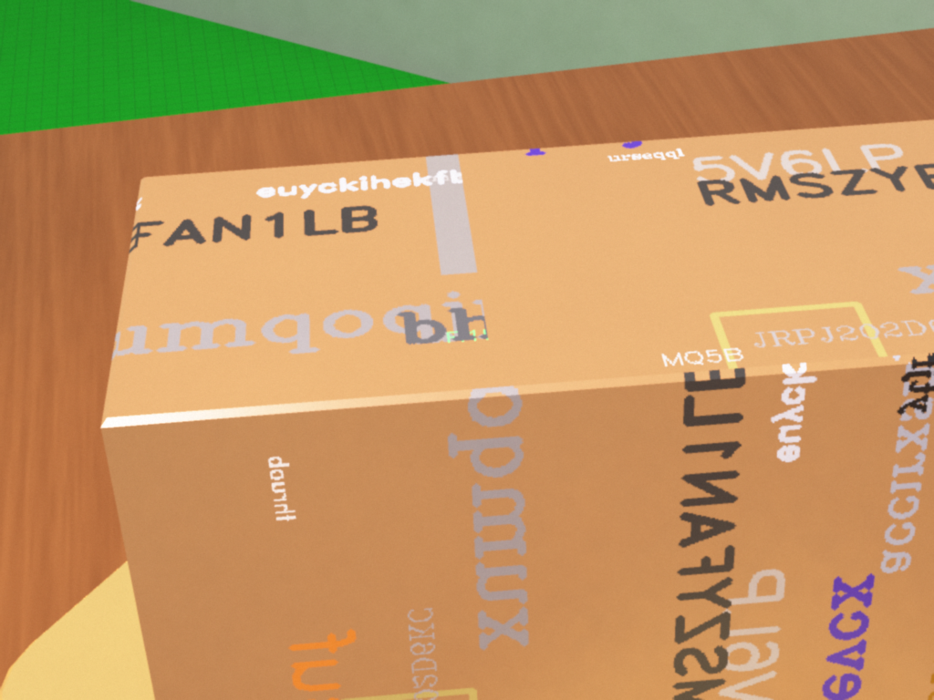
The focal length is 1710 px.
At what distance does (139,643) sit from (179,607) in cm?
7.7

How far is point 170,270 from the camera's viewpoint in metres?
0.235

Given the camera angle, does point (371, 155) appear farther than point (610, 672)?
Yes

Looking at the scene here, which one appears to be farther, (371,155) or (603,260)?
(371,155)

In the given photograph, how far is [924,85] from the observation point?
601 millimetres

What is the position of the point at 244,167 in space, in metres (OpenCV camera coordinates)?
(-0.074, -0.061, 0.570)

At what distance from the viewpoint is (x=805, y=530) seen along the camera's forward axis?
225 mm

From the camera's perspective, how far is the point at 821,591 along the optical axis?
23.2 cm

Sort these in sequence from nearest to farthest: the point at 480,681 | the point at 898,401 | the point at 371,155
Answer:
1. the point at 898,401
2. the point at 480,681
3. the point at 371,155

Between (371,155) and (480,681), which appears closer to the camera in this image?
(480,681)

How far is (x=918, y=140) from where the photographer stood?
25.8cm

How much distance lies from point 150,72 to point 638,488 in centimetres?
253.9

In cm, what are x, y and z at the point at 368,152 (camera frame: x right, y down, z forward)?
(-3.3, -6.6, 57.6)

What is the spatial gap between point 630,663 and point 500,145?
358mm

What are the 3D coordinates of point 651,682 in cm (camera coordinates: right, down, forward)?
(2.6, 4.6, 23.9)

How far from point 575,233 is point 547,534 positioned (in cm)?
4.4

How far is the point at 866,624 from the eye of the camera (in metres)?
0.236

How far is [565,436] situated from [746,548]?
0.032 metres

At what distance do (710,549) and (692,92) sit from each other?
0.398 meters

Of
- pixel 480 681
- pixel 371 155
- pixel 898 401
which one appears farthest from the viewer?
pixel 371 155

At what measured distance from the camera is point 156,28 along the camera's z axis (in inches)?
110.42

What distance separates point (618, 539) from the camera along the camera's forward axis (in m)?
0.223

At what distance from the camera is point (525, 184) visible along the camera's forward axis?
251mm
